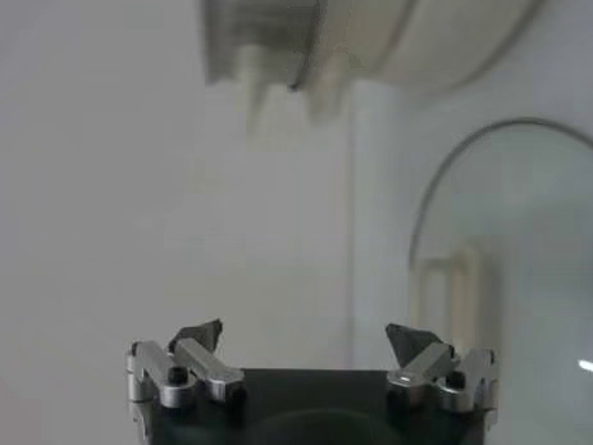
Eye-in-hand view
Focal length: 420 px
Could you estimate how far the surface at (85,150) is from the camera?
Answer: approximately 607 millimeters
is the surface at (235,57) nearer to camera compared to the surface at (260,173)
Reply YES or NO.
Answer: YES
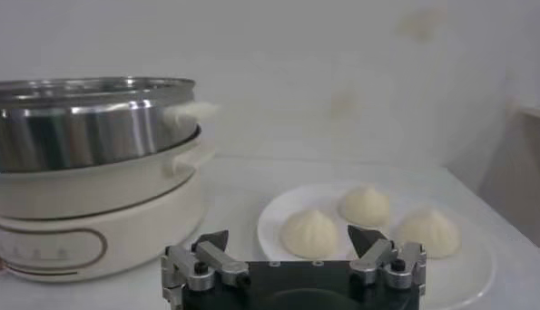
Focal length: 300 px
Could you estimate how far the baozi @ (311,234) is from the camera?
Answer: approximately 408 millimeters
is the surface at (49,271) nearer to camera compared to the surface at (487,172)
Reply YES or NO.
Answer: YES
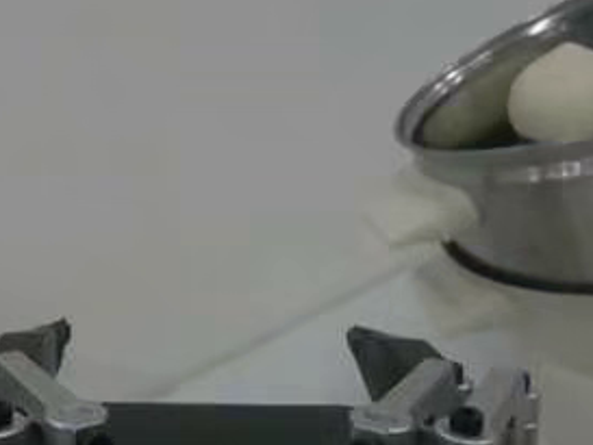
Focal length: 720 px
Could you estimate how far the surface at (72,372) is from the camera?
Answer: approximately 744 millimeters
is the surface at (507,255) nearer to camera compared to the surface at (522,135)
Reply YES or NO.
Answer: YES
